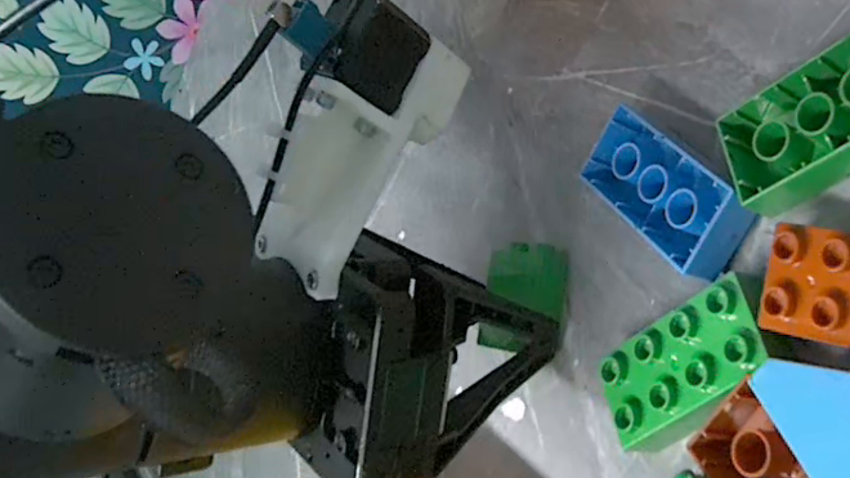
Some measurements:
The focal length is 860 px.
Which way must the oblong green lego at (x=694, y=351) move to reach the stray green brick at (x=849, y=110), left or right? right
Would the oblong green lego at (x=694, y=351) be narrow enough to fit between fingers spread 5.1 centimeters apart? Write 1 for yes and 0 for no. 1
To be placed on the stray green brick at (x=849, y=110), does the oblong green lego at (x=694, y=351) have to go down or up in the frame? up
